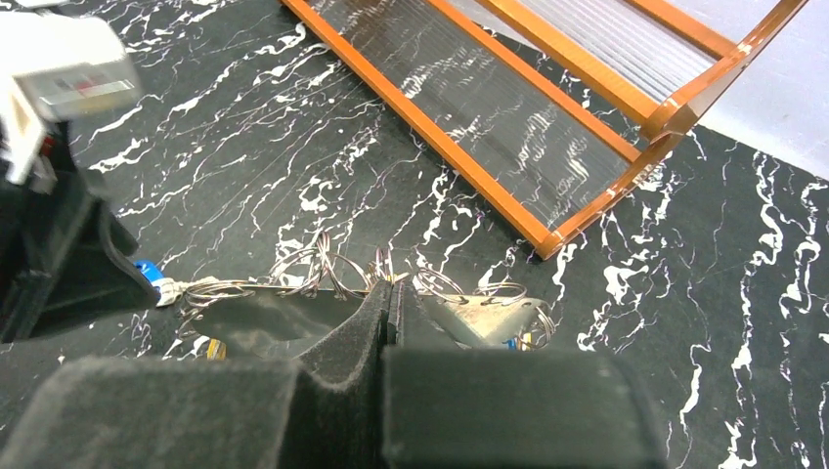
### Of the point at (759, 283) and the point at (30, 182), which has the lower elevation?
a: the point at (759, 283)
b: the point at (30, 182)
a: the point at (759, 283)

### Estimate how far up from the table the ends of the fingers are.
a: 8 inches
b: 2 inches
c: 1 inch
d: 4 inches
a: 8 inches

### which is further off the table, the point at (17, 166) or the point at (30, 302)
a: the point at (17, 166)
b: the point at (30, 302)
a: the point at (17, 166)

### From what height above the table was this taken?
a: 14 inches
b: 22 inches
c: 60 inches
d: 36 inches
a: 14 inches

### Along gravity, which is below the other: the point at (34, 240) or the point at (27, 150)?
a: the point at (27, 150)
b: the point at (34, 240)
b: the point at (34, 240)

